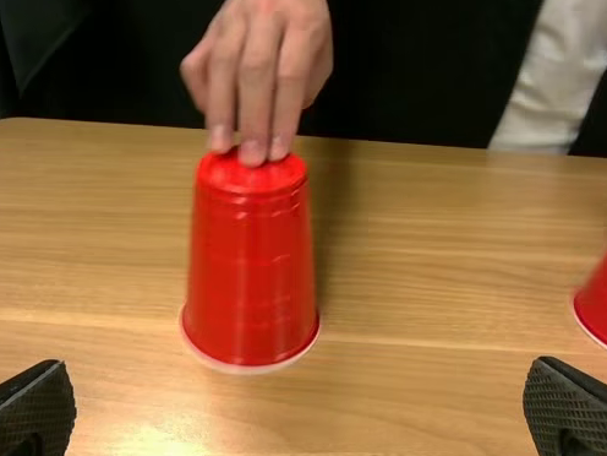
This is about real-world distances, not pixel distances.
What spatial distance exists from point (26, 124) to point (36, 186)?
18.2 centimetres

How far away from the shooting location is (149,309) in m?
0.325

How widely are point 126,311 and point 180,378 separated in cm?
7.1

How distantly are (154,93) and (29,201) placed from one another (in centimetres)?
27.7

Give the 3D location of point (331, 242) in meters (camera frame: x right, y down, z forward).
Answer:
(0.023, 0.012, 0.411)

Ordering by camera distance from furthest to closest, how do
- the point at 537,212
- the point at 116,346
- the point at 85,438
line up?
the point at 537,212 → the point at 116,346 → the point at 85,438

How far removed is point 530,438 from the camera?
0.261m

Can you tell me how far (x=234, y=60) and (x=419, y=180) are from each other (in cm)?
32.1

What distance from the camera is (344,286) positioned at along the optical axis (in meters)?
0.361

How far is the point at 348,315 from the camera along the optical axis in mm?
335

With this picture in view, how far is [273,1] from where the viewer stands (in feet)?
0.856

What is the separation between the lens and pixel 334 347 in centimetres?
30.8

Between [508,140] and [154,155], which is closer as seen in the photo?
[154,155]

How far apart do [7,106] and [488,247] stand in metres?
0.648

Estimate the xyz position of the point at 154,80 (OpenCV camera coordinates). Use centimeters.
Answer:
(-20.2, -20.1, 64.4)

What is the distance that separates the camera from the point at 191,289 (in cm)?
29.4

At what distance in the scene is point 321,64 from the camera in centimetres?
27.8

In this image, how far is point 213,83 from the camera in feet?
0.843

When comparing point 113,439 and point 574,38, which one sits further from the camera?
point 574,38

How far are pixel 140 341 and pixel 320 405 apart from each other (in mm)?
119

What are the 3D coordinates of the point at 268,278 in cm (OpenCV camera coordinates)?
(-2.0, 2.9, 27.2)

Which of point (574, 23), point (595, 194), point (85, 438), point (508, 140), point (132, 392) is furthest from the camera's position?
point (508, 140)

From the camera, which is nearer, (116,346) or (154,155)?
(116,346)
